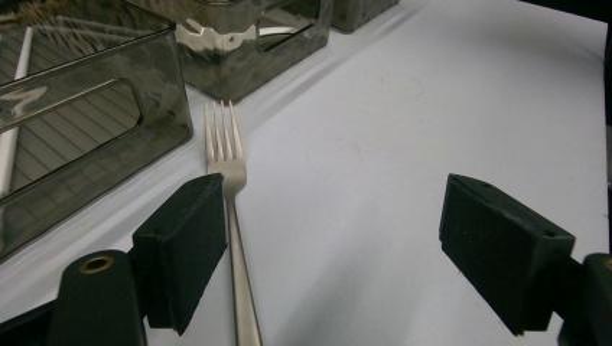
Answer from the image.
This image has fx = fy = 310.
Which is nearest the camera out of the surface at (446,173) and the surface at (477,322)?
1: the surface at (477,322)
2: the surface at (446,173)
=> 1
The surface at (477,322) from the surface at (446,173), distance?
1: 0.203 metres
2: 0.142 metres
3: 0.099 metres
=> 3
Measure the surface at (567,312) to the surface at (208,163), straight line.
1: 0.182 metres
2: 0.311 metres
=> 1
Need depth of the surface at (567,312) from the camera.
1: 0.031 metres
2: 0.008 metres
3: 0.015 metres
4: 0.063 metres
=> 4
Is the distance from the camera to the surface at (292,215) smaller than the distance from the camera to the surface at (91,100)?
1: Yes
2: No
=> 1
Which is farther from the spot the photo was taken from, the surface at (208,163) or the surface at (393,330)?
1: the surface at (393,330)
2: the surface at (208,163)
=> 2
